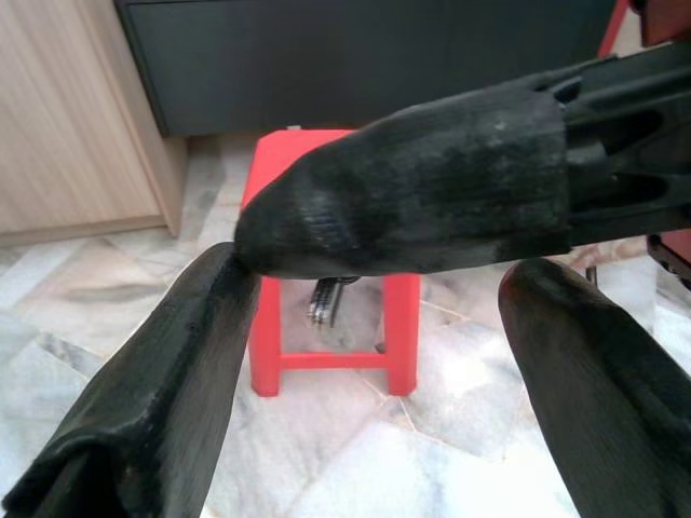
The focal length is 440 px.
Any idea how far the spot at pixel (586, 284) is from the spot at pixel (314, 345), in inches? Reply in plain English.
Roughly 36.9 inches.
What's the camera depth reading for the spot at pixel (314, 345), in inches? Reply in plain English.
Maybe 39.2 inches.
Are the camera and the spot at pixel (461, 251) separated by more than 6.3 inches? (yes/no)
No
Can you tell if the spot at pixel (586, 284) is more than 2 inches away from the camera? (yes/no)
Yes
